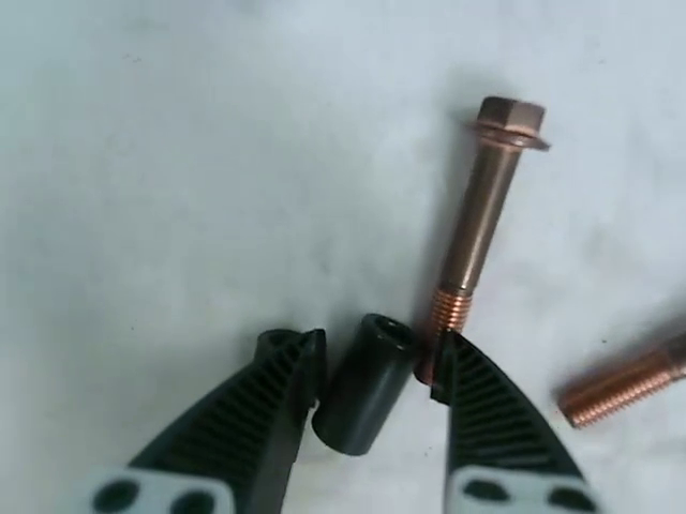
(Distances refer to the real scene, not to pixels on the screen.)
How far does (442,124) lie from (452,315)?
47 millimetres

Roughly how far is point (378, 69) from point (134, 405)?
0.12 m

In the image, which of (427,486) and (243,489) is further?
(427,486)

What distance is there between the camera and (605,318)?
12.0cm

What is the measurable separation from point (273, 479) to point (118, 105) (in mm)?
97

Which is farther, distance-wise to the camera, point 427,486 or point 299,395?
point 427,486

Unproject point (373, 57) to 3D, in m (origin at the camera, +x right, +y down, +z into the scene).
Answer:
(0.005, -0.047, 0.113)

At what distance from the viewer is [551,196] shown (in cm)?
11.5

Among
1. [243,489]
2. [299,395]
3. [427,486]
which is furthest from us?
[427,486]

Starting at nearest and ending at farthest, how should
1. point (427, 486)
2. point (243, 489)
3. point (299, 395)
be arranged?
point (243, 489) < point (299, 395) < point (427, 486)

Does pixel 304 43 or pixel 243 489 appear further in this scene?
pixel 304 43

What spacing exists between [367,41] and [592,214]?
0.07m

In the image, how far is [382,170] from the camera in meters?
0.12

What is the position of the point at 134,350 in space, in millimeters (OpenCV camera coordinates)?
(-63, 27, 140)

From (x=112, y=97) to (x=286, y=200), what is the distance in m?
0.05

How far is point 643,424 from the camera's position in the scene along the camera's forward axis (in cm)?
12.5

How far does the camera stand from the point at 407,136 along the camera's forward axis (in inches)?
4.56

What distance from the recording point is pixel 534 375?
0.13 m

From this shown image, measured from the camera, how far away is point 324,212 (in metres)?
0.12

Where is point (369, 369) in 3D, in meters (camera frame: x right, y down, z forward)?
(0.004, 0.029, 0.123)

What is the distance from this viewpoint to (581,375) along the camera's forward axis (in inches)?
4.88

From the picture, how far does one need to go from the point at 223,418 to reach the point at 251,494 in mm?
18

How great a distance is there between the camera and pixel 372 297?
12.6 cm
